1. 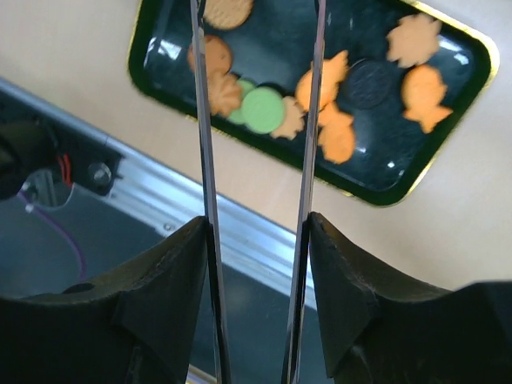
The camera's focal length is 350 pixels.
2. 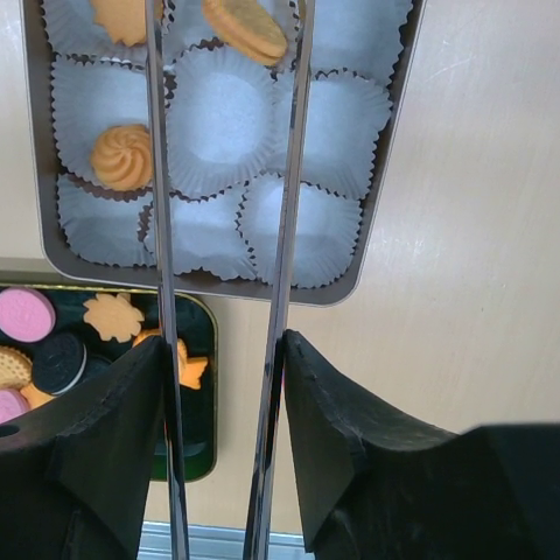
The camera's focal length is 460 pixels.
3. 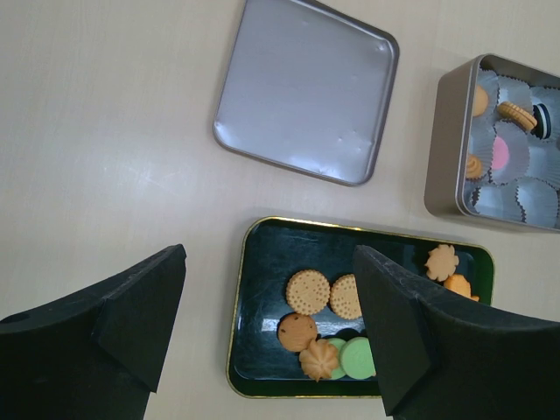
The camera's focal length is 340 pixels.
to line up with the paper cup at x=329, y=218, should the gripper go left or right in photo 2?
Right
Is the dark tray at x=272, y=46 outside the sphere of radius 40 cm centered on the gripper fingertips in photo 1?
No
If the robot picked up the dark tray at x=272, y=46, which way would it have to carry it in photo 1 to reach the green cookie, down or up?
Down
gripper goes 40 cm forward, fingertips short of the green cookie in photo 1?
No
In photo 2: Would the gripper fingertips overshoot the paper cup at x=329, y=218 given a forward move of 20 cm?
Yes
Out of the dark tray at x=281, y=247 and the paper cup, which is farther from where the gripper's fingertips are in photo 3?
The paper cup
